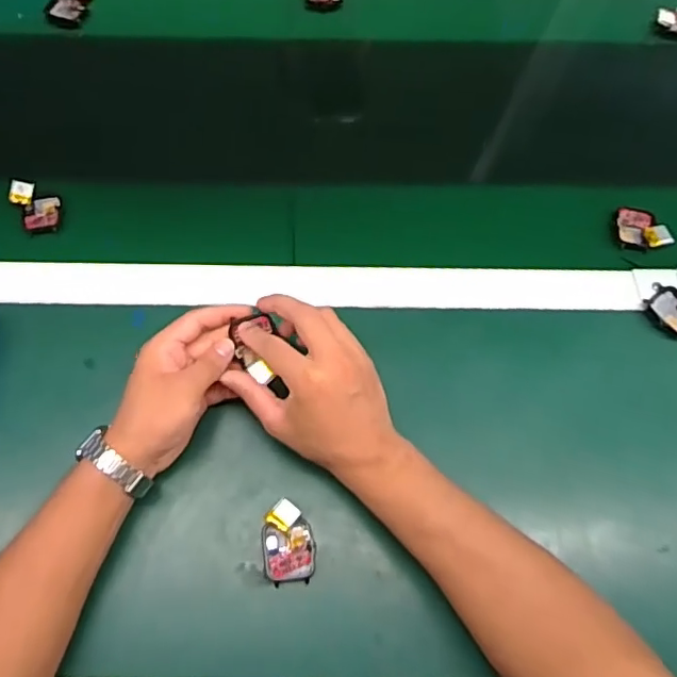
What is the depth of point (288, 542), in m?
0.449
